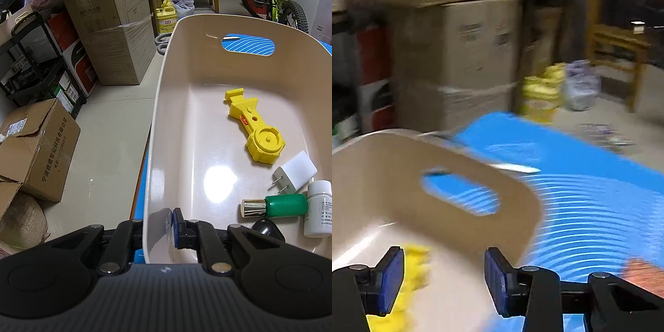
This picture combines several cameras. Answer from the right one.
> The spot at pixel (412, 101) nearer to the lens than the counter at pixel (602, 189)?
No.
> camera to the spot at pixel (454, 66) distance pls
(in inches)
~35.6 in.
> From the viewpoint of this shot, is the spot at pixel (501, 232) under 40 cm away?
Yes.
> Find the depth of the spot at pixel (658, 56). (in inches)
~104.3 in.
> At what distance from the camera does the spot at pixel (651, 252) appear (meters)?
~0.369 m.
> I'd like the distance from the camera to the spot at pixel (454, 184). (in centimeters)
~43.7 cm.
